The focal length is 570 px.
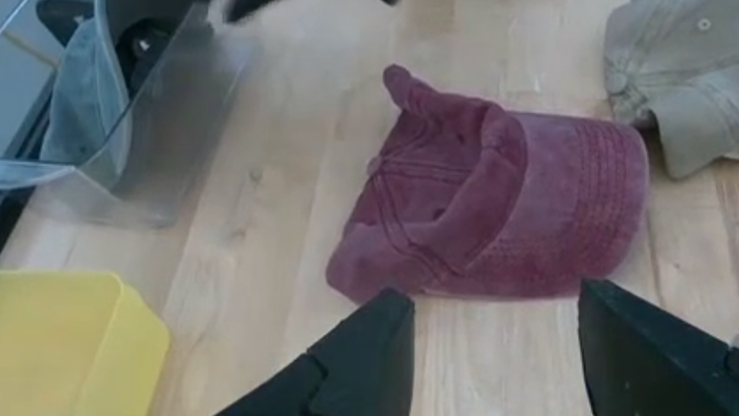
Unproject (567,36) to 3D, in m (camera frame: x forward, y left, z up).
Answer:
(0.455, -0.164, 0.143)

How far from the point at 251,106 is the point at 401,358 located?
1.453 feet

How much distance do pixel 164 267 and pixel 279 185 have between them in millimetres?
100

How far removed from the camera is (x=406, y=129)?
1.411 feet

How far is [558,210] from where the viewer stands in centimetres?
33.1

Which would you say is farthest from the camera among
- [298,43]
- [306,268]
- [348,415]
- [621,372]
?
[298,43]

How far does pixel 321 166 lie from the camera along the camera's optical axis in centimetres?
44.8

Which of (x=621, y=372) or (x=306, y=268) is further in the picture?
(x=306, y=268)

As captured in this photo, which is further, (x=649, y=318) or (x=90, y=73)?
(x=90, y=73)

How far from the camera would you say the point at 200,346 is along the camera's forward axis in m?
0.394

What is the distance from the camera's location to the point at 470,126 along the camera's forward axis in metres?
0.376

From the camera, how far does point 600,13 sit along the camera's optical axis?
0.458 metres

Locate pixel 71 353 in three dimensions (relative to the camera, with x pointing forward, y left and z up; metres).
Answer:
(0.417, 0.201, -0.099)

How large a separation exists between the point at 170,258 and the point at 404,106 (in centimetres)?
20.5

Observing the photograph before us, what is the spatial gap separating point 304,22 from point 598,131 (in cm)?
31.0

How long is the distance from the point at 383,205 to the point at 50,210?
28.1 cm

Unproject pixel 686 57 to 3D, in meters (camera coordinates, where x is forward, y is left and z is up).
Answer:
(0.386, -0.230, 0.109)

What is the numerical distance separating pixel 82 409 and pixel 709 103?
15.70 inches

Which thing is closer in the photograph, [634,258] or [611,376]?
[611,376]

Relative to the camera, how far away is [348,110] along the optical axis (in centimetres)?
47.2

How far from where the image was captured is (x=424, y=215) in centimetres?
37.7

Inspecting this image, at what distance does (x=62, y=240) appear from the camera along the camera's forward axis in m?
0.476

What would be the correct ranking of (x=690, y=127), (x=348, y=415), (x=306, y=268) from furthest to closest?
(x=306, y=268) > (x=690, y=127) > (x=348, y=415)
